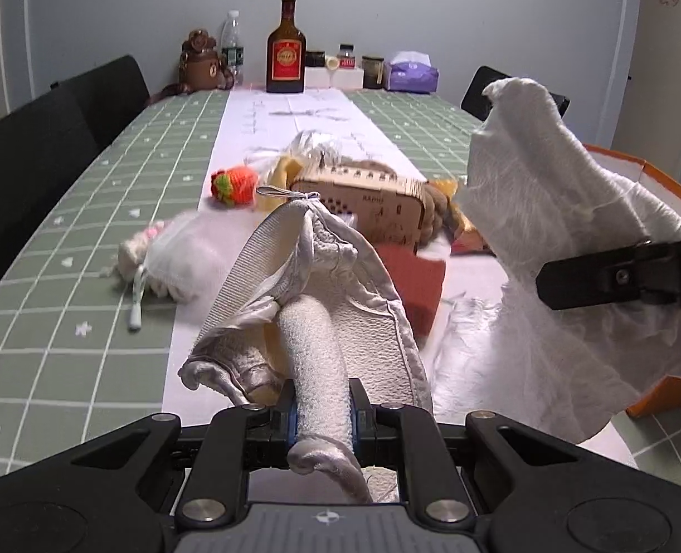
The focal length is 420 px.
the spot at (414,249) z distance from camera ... 0.357 m
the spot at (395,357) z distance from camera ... 0.185 m
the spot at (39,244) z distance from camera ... 0.359 m
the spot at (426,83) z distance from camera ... 1.112 m
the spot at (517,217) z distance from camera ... 0.145 m
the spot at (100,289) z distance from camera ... 0.310 m
